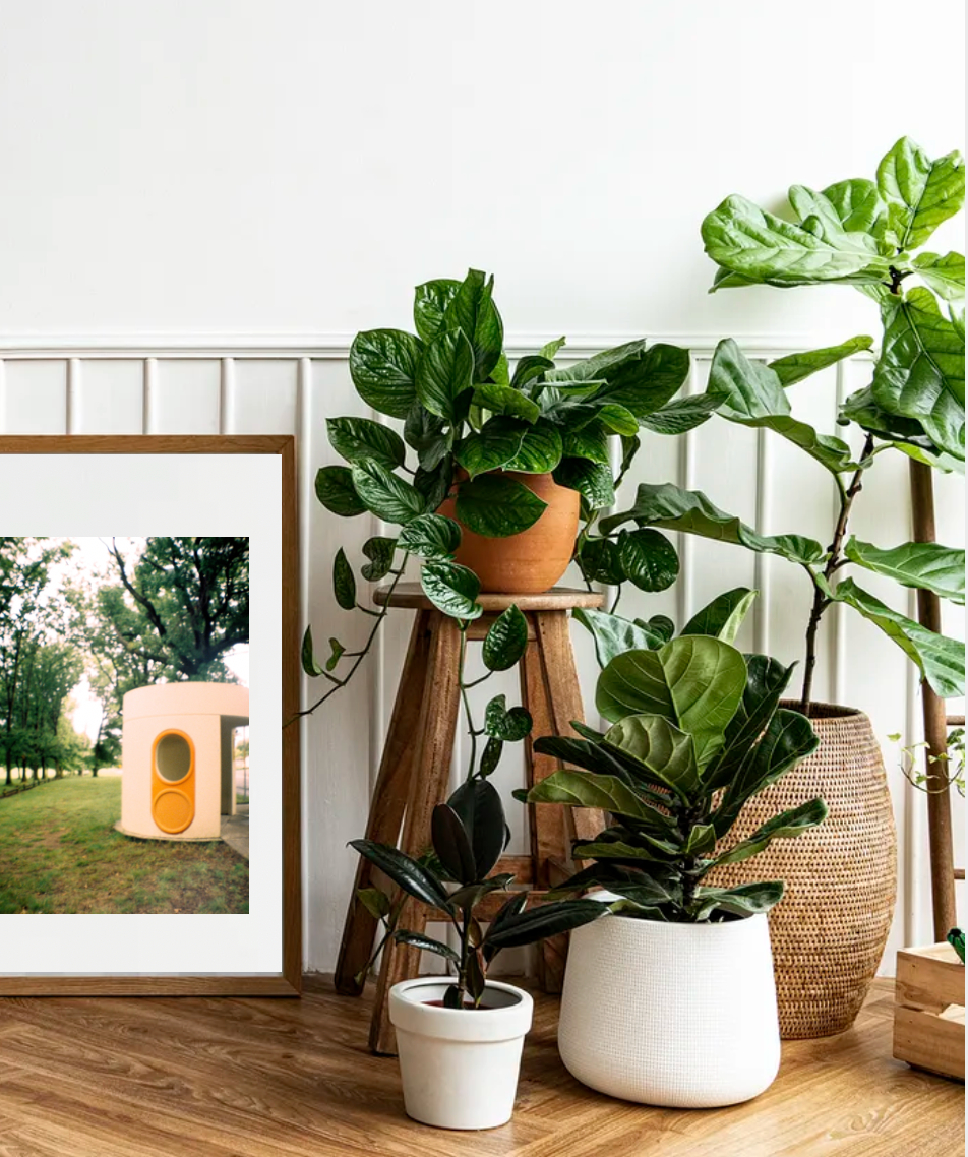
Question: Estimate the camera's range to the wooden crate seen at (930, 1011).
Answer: Approximately 209.9 cm.

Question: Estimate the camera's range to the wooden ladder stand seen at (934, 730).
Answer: Approximately 238.3 cm.

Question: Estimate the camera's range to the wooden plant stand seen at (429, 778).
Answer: Approximately 215.5 cm.

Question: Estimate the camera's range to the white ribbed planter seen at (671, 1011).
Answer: Approximately 197.3 cm.

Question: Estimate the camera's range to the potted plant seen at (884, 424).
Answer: Approximately 224.0 cm.

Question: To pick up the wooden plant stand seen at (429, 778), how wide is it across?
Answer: I'd put it at 27.6 cm.

